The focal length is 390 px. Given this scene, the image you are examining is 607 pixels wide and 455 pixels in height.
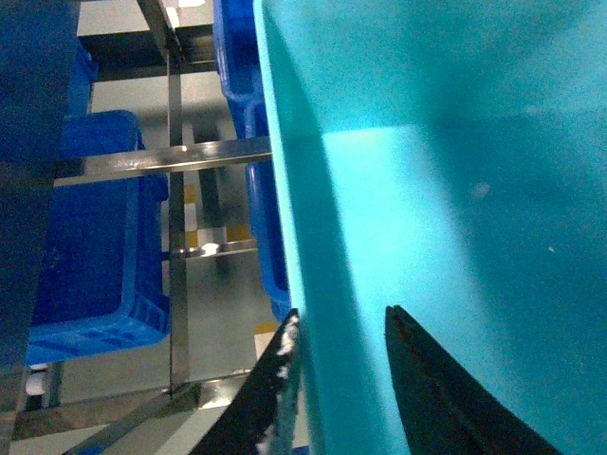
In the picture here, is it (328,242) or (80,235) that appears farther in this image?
(80,235)

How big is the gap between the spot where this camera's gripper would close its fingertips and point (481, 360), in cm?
13.3

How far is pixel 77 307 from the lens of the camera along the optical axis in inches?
22.98

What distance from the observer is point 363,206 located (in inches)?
9.09

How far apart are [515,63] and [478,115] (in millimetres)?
45

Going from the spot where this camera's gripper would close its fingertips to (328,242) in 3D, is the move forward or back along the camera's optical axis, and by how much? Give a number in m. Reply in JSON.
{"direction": "forward", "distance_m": 0.126}

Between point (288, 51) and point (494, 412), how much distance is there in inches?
6.80

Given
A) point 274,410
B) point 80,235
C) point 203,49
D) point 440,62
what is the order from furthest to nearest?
point 203,49 → point 80,235 → point 440,62 → point 274,410

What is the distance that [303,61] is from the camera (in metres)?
0.19

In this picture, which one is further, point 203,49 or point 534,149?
point 203,49

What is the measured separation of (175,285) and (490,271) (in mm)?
513

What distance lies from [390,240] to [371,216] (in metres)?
0.02

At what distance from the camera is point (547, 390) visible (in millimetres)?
194

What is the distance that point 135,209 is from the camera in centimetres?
50.6

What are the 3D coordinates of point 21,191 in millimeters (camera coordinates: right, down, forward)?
(-202, -31, 266)

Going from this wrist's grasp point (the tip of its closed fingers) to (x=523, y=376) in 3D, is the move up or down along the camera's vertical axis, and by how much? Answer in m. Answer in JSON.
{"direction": "down", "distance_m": 0.050}

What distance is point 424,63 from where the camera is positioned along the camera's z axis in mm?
208

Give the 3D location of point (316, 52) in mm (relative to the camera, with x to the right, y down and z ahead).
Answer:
(3, -91, 190)

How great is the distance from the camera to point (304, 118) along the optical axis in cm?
23.0

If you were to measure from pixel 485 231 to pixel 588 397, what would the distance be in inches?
4.00

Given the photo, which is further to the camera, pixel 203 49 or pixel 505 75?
pixel 203 49

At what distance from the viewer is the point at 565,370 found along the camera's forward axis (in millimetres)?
201

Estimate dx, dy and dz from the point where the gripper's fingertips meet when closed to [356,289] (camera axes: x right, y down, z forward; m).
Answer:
(0.016, 0.007, 0.112)

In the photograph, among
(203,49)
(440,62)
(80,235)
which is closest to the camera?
(440,62)

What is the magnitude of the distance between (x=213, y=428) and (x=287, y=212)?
0.07 m

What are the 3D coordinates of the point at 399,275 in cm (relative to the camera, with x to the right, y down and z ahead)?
(5.0, 2.3, 21.7)

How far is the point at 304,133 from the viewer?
0.24 m
